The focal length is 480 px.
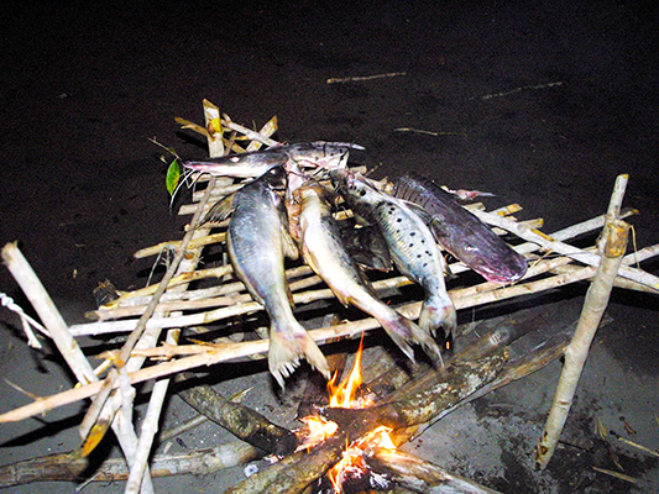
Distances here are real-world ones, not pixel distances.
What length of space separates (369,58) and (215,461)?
8.47m

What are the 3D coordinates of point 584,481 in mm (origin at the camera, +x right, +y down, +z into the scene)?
(1890, 1741, 3666)

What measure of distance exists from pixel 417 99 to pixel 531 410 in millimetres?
6035

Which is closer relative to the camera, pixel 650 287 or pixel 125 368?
pixel 125 368

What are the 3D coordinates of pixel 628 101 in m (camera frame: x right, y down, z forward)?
(5.44, -2.64, 9.01)

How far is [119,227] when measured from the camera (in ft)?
18.4

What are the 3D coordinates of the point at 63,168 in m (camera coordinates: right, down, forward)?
(-3.60, -1.06, 6.46)

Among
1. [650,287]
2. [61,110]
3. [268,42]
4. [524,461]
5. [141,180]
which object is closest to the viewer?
[650,287]

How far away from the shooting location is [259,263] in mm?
2863

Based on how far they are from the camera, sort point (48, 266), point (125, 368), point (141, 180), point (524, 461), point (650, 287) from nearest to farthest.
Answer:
point (125, 368) < point (650, 287) < point (524, 461) < point (48, 266) < point (141, 180)

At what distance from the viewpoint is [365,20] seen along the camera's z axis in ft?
37.2

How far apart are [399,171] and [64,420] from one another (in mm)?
5020

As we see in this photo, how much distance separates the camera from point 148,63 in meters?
9.10

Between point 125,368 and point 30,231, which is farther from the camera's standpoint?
point 30,231

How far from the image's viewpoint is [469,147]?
295 inches

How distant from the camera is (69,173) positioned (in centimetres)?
638

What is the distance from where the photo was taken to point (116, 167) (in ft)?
21.4

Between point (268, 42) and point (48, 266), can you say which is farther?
point (268, 42)

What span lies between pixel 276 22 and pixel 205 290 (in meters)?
9.46

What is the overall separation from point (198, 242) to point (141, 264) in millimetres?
2206

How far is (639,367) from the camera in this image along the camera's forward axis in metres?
4.48

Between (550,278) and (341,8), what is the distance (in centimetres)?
1072

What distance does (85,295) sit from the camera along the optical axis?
15.8 feet
